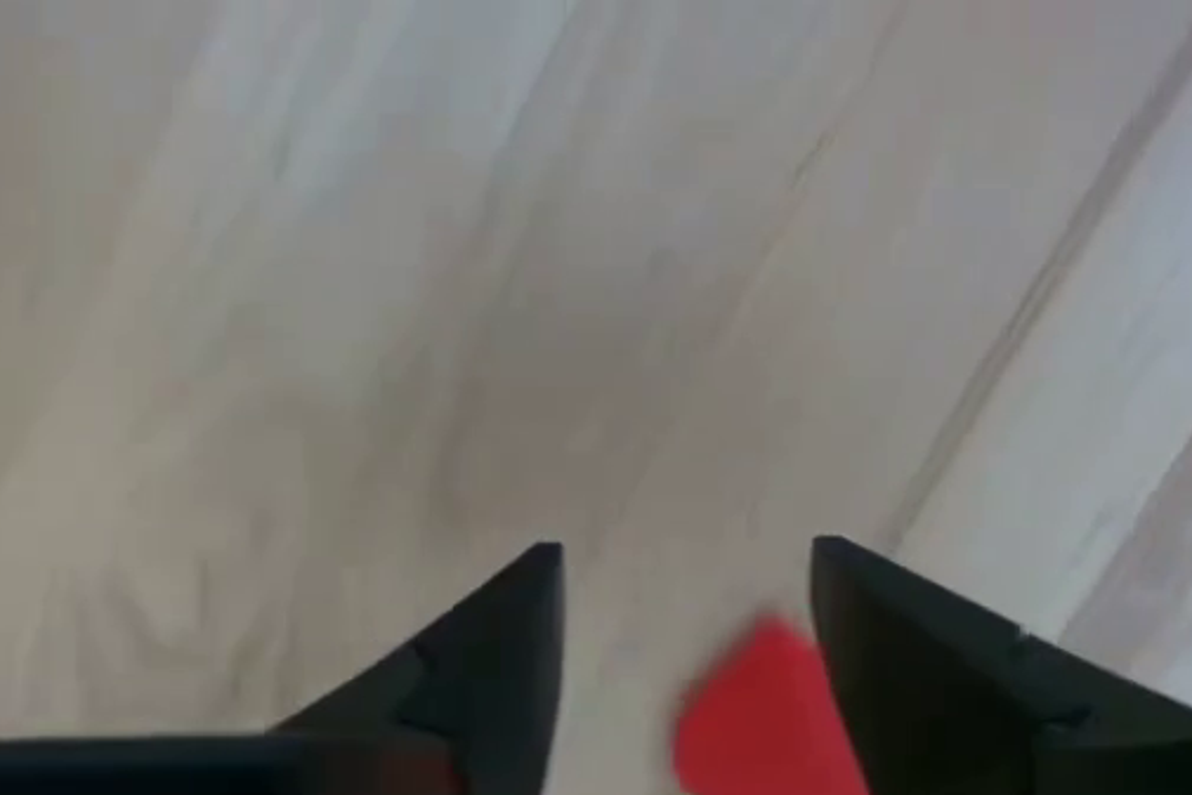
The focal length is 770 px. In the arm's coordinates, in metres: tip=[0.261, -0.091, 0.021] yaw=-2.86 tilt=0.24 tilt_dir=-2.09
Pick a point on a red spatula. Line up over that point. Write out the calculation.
Red spatula: pixel (770, 770)
Spot straight below the gripper: (634, 503)
Offset right in the picture ≈ 0.028 m
Offset up in the picture ≈ -0.057 m
Picture right, in the arm's axes = (cos(yaw), sin(yaw)) = (cos(-2.86), sin(-2.86)) = (-0.961, -0.278)
Picture up, in the arm's axes = (-sin(yaw), cos(yaw)) = (0.278, -0.961)
Move = offset right · picture right + offset up · picture up = 0.028 · (-0.961, -0.278) + (-0.057) · (0.278, -0.961) = (-0.043, 0.047) m
Target = tip + move = (0.261, -0.091) + (-0.043, 0.047) = (0.218, -0.044) m
Length of the move = √((-0.043)² + 0.047²) = 0.064 m
Lined up before moving (within 0.02 m)? 0.064 ≥ 0.02, so no
